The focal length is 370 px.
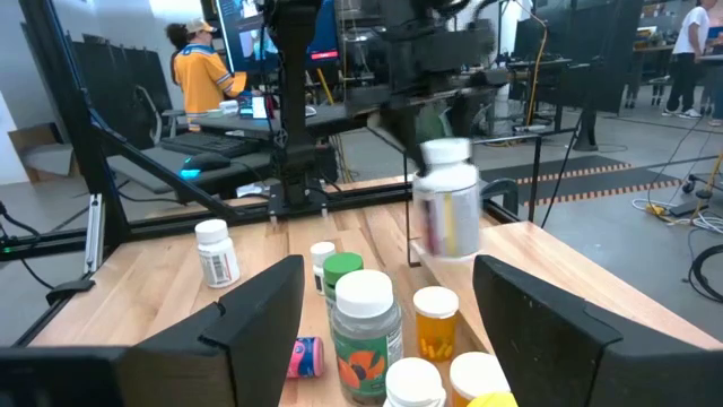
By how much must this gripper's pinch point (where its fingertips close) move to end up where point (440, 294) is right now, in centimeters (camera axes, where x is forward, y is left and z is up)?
(27.0, -7.3, -7.3)

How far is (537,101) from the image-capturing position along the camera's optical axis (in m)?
3.606

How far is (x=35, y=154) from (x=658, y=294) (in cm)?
535.4

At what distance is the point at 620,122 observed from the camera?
15.524 ft

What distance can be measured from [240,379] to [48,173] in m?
5.122

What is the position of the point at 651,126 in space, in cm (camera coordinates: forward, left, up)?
(433.6, -349.4, 95.5)

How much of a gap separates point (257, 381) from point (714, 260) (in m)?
2.517

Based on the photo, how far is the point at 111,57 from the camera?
3727 mm

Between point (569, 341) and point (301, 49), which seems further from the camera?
point (301, 49)

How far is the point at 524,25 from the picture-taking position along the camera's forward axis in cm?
369.1

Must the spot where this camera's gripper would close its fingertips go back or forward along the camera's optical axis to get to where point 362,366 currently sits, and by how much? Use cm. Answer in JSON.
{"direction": "forward", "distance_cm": 20.4}

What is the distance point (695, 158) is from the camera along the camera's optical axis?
326.8 centimetres

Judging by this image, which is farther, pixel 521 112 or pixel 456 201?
pixel 521 112

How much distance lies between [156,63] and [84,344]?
16.048 feet

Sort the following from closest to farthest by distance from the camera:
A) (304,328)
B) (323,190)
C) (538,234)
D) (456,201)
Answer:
(456,201) < (304,328) < (538,234) < (323,190)

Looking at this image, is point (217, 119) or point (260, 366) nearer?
point (260, 366)

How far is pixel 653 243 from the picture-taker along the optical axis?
205.7 cm

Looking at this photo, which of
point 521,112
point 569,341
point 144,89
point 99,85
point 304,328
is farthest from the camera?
point 521,112

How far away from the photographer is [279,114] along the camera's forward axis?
750 millimetres

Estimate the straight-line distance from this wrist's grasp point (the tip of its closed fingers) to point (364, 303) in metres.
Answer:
0.202

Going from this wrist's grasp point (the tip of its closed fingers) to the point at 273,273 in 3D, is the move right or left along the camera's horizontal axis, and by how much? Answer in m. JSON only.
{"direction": "left", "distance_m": 0.032}

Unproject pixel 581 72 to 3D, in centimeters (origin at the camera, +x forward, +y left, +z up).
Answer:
(329.7, -201.6, 120.7)

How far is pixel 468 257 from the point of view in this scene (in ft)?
1.318

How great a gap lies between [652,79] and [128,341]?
568.4 centimetres

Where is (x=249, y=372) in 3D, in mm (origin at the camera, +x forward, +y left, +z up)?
(66, 20, -30)

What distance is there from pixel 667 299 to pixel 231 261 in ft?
6.336

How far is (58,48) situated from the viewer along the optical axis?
59.7cm
